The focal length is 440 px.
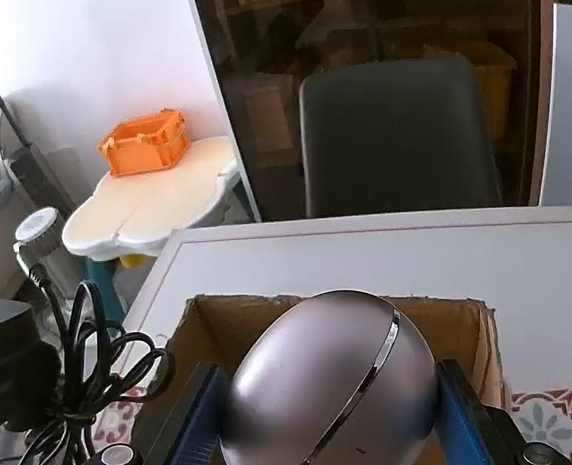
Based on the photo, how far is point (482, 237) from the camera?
542 mm

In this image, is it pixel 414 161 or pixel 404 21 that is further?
pixel 404 21

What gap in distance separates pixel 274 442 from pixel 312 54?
1.146 metres

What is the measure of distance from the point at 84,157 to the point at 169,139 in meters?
0.619

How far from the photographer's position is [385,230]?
598 mm

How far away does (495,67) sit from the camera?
0.994 metres

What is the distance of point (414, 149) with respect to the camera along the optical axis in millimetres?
847

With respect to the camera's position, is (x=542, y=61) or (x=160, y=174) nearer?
(x=542, y=61)

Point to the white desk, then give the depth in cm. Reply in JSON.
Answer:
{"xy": [568, 267], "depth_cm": 46.3}

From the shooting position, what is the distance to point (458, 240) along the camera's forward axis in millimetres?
549

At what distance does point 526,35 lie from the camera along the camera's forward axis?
928mm

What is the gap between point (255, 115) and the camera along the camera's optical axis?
1257 mm

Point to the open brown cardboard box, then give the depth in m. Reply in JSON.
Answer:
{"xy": [485, 352], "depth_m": 0.268}

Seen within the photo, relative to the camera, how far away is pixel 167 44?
1437 mm

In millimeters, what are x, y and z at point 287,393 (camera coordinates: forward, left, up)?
(92, 0, -35)

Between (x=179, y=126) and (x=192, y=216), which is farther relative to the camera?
(x=179, y=126)

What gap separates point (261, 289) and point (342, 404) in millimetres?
479

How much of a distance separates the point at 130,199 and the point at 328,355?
1.407 m

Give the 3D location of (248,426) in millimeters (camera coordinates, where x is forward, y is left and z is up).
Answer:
(94, 9, -45)

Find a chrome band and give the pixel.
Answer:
[365, 382]
